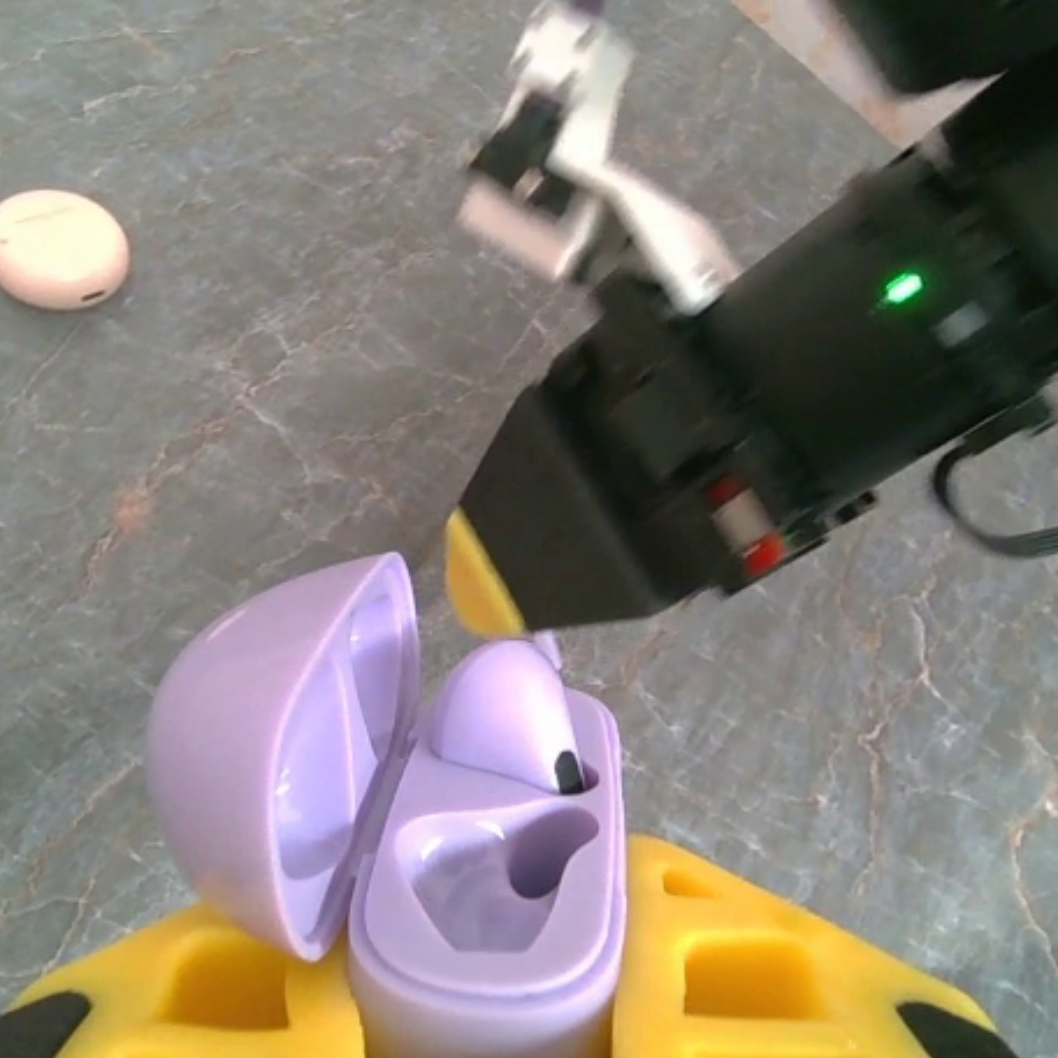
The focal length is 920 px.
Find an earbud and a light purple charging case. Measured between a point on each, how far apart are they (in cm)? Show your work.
Earbud: at (499, 718), depth ~ 8.0 cm
Light purple charging case: at (314, 813), depth ~ 6.9 cm
Gap in the image plane ~ 1.5 cm
Depth gap = 8.0 - 6.9 = 1.1 cm
Straight-line distance = sqrt(gap in the image plane**2 + depth gap**2) = sqrt(1.5**2 + 1.1**2) = 1.9 cm
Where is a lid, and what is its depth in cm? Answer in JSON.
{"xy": [279, 729], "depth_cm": 6.1}
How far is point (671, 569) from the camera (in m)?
0.198
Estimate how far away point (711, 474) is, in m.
0.179
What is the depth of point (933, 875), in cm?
32.2
